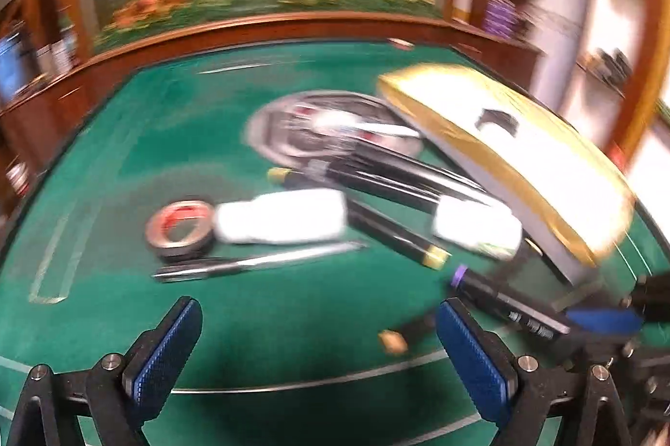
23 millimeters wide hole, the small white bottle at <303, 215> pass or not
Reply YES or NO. NO
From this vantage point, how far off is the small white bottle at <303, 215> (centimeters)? 18.2 centimeters
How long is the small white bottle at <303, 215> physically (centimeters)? 8.6 centimeters
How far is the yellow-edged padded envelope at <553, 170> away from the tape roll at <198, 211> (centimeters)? 37.4 centimeters
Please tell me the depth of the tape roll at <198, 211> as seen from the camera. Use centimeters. 20.9 centimeters
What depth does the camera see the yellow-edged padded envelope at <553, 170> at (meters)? 0.267 meters
